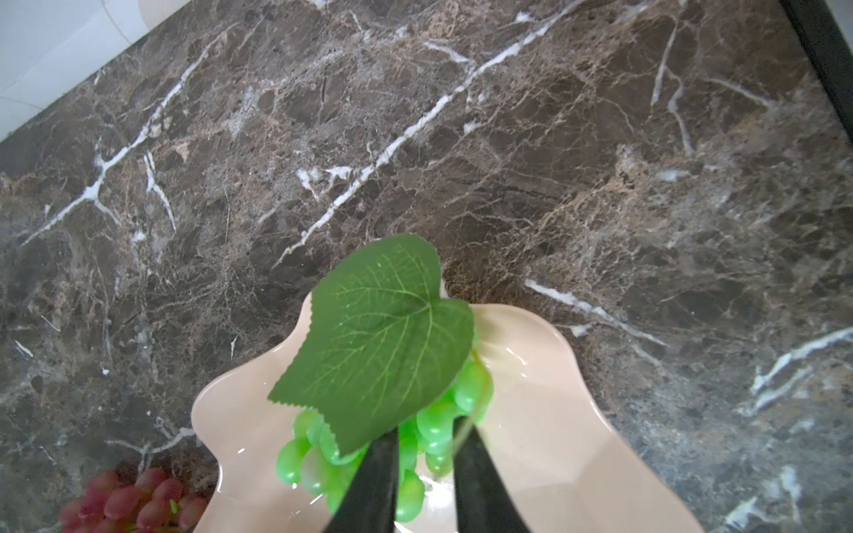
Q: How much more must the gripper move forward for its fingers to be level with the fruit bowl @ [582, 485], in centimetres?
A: 1.9 cm forward.
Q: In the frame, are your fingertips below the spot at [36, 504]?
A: No.
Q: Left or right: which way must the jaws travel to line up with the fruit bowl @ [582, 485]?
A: Right, judging by the image.
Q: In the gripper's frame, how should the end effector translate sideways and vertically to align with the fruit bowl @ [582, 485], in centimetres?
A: It's 7.4 cm right and 6.2 cm down in the gripper's frame.
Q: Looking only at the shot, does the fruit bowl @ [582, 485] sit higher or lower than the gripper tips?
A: In the shot, the fruit bowl @ [582, 485] appears lower than the gripper tips.
